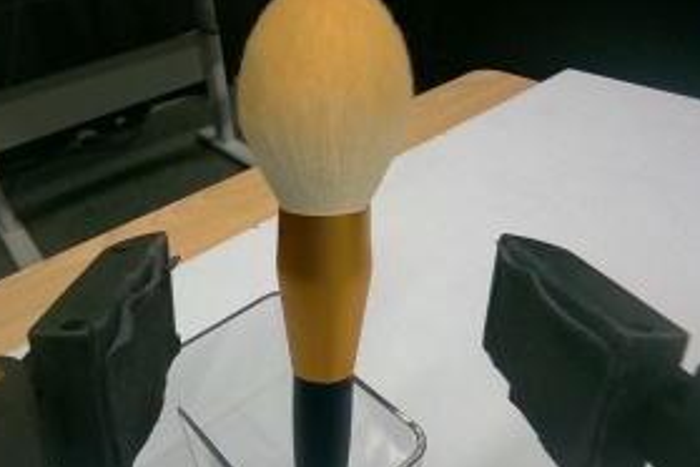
Question: how far away is the gold ferrule located at [324, 242] from the camera in this shot
Give it in centimeters. Roughly is fine.
Answer: 13 cm.

Question: What's the grasp width for the gold ferrule located at [324, 242] (centimeters)? Roughly is fine.
Answer: 2 cm.

Question: Estimate the distance between the camera and the makeup brush located at [324, 84]. Give it in centimeters. Roughly is fine.
Answer: 11 cm.

